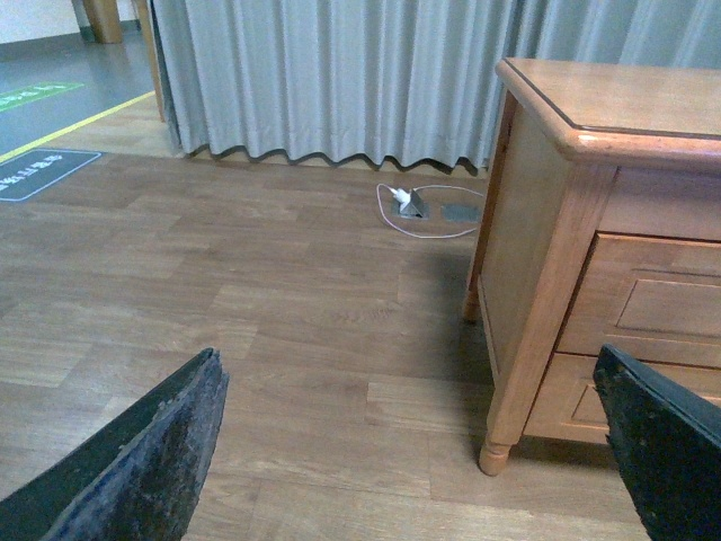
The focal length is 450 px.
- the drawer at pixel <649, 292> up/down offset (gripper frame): 170 mm down
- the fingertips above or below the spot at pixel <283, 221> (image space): below
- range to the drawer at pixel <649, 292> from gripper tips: 450 mm
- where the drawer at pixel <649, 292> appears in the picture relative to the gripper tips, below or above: above
